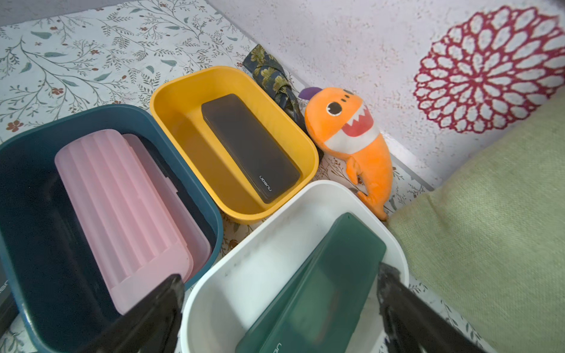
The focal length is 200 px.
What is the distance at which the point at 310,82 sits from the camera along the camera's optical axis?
509mm

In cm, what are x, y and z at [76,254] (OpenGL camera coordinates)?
(-24.0, -8.5, -23.3)

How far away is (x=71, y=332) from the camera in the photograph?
0.619ft

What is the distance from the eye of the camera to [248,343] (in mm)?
216

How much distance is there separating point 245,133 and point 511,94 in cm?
41.1

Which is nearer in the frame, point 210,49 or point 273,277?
point 273,277

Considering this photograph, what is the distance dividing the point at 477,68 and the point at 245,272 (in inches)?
17.63

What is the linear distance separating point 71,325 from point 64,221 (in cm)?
11.6

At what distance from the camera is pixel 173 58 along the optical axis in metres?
0.425

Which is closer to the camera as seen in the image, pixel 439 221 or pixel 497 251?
pixel 497 251

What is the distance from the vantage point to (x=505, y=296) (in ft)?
0.752

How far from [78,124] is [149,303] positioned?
0.291 m

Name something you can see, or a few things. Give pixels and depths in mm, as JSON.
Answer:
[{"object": "white tub", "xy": [260, 267], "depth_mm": 272}, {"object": "tilted green case", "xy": [323, 282], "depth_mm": 237}]

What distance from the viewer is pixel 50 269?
0.210 meters

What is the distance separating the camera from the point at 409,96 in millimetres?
389

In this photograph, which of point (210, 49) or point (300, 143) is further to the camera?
point (210, 49)

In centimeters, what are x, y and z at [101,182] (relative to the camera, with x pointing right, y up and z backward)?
(-21.4, -0.6, -23.4)

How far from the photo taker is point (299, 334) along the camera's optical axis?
0.210m
